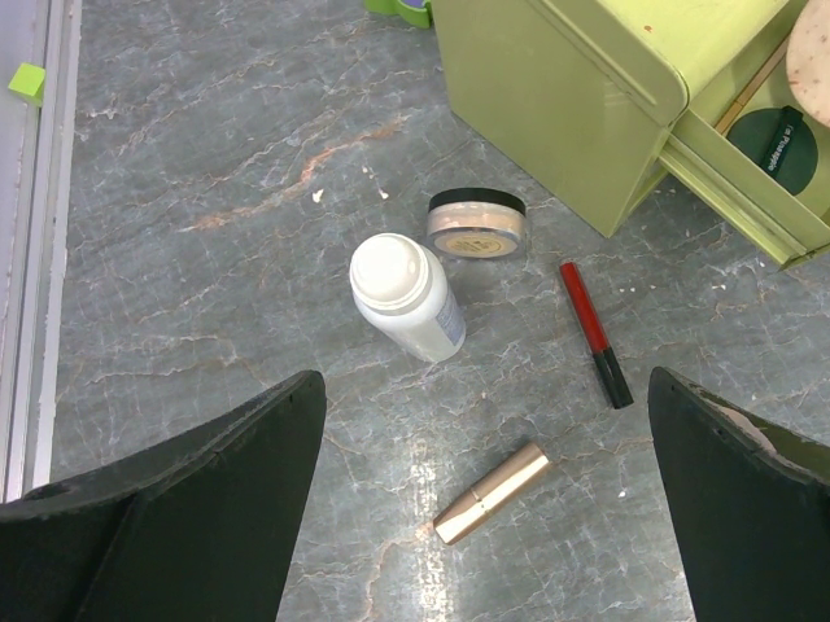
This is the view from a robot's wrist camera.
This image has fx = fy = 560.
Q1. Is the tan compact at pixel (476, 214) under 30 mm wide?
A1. No

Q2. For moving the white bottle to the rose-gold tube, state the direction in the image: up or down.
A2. Down

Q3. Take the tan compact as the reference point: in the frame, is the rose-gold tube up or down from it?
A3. Down

